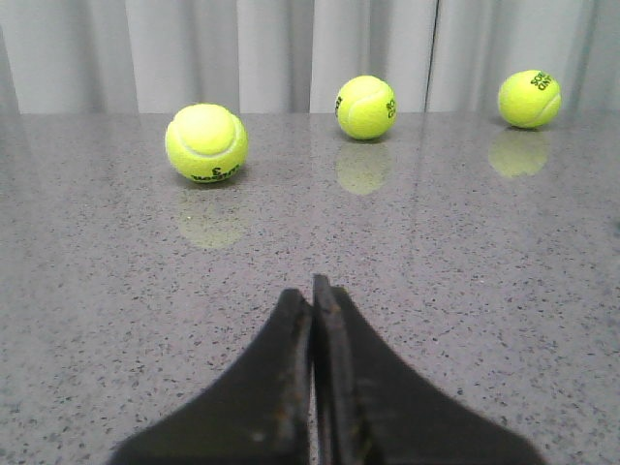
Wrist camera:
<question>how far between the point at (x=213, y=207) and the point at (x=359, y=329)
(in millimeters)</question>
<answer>303</answer>
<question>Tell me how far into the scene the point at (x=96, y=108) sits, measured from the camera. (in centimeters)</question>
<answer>65.5</answer>
